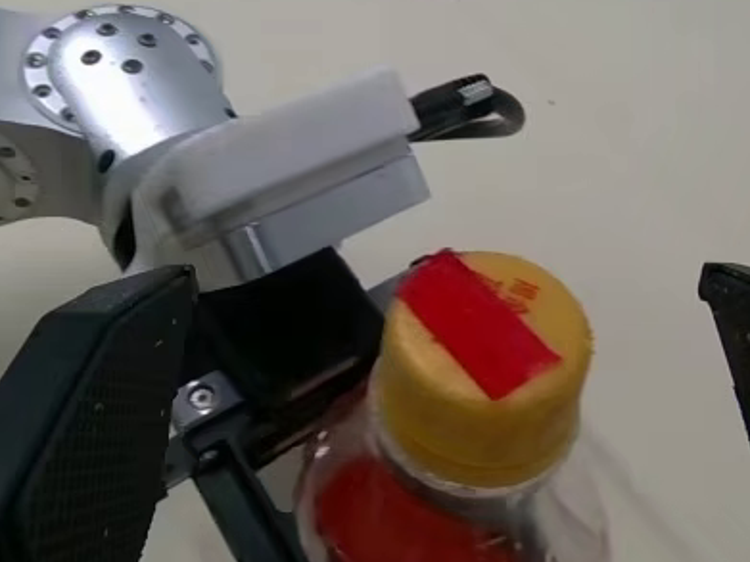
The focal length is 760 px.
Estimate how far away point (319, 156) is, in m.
0.131
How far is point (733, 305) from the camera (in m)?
0.095
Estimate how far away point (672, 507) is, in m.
0.258
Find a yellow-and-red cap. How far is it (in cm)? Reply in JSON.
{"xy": [484, 365], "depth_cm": 10.0}
